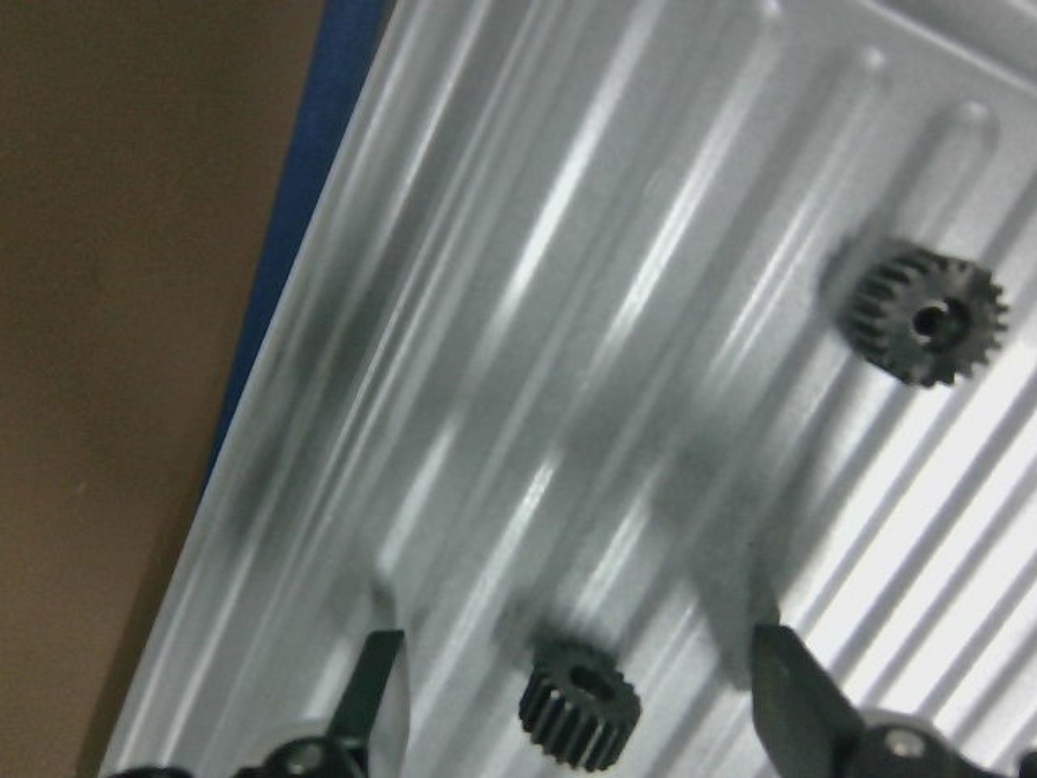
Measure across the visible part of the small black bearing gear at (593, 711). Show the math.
Real size ~ 2.1 cm
Endpoints: (526, 689), (633, 725)
Size in the image = sqrt((633 - 526)**2 + (725 - 689)**2) = 113 px
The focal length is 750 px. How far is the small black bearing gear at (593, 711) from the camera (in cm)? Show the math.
Depth = focal length * real size / size in the image = 750 * 2.1 / 113 = 13.9 cm
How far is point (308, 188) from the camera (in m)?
0.133
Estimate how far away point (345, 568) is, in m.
0.149
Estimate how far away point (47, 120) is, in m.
0.133
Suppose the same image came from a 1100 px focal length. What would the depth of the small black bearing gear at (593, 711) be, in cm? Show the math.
Depth = focal length * real size / size in the image = 1100 * 2.1 / 113 = 20.4 cm
